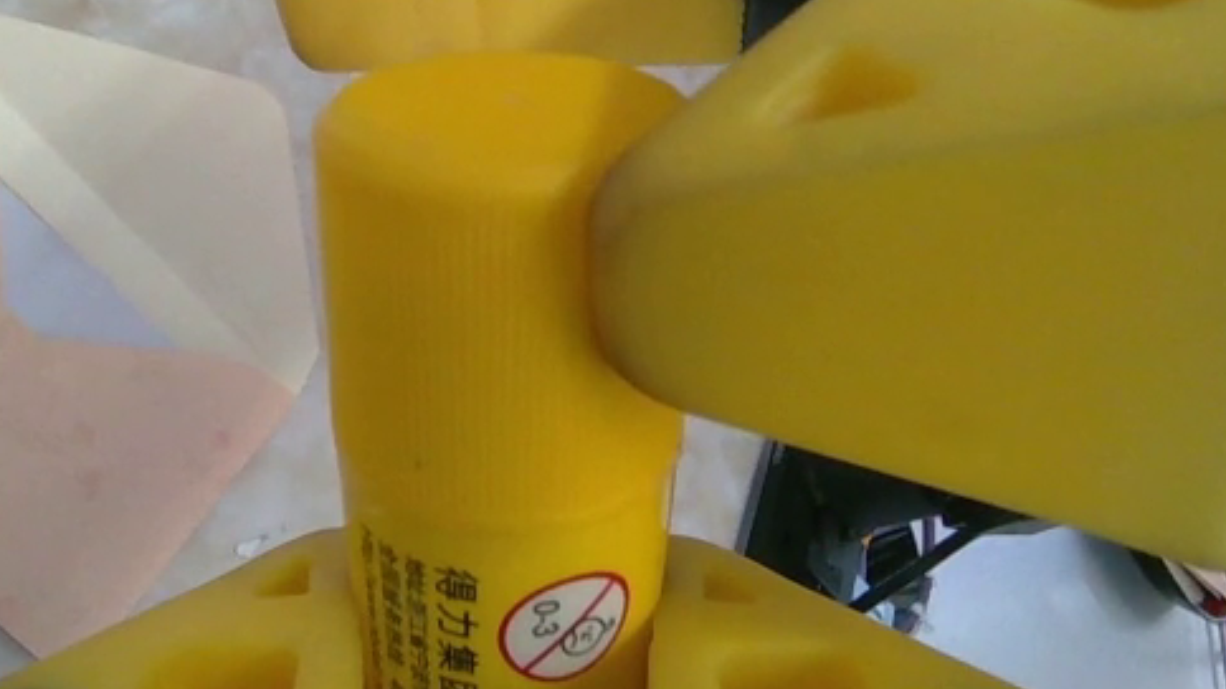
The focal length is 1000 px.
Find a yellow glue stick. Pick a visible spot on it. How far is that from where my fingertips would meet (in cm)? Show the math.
Where the fingertips would meet: pixel (505, 597), depth ≈ 9.4 cm
Yellow glue stick: pixel (505, 467), depth ≈ 6.2 cm
Ahead = object depth - fingertip depth = 6.2 - 9.4 = -3.2 cm
Right of the fingertips ≈ 0.0 cm
Down from the fingertips ≈ -2.0 cm
Distance = sqrt(ahead^2 + right^2 + down^2) = sqrt((-3.2)^2 + 0.0^2 + (-2.0)^2) = 3.8 cm
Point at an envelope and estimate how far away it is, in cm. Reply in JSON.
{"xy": [44, 464], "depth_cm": 28.0}
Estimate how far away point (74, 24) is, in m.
0.34
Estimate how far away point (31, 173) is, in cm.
31.0
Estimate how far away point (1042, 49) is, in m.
0.04
